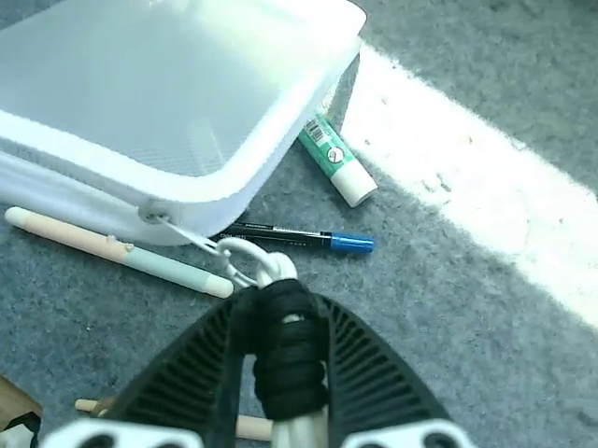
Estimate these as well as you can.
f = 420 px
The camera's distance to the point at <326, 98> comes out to 26.9 cm.
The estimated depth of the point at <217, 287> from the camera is 23.8 cm.
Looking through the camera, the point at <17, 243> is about 25.2 cm away.
